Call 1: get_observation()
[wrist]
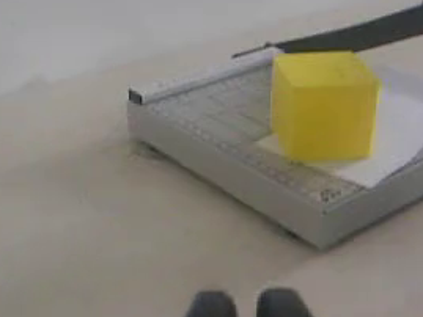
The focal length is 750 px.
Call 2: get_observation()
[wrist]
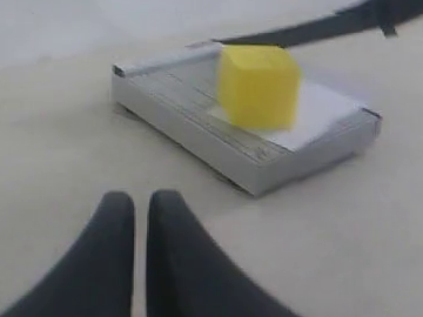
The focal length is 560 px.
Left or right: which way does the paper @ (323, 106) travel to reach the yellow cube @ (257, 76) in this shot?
Left.

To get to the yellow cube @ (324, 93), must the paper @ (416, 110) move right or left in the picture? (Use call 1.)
Left.

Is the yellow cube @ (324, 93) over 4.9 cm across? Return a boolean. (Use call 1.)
True

